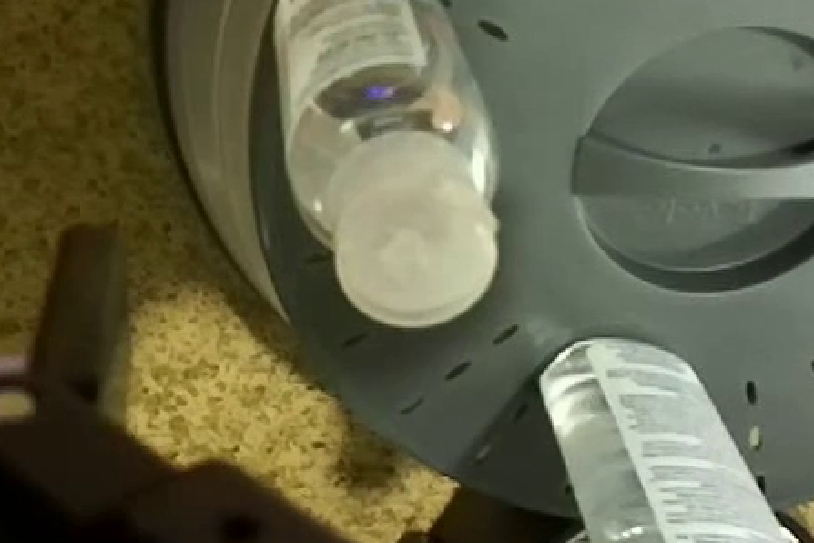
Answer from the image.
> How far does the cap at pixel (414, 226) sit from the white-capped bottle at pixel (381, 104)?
2.6 cm.
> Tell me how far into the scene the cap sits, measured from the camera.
19.5 cm.
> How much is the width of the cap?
2.4 cm.
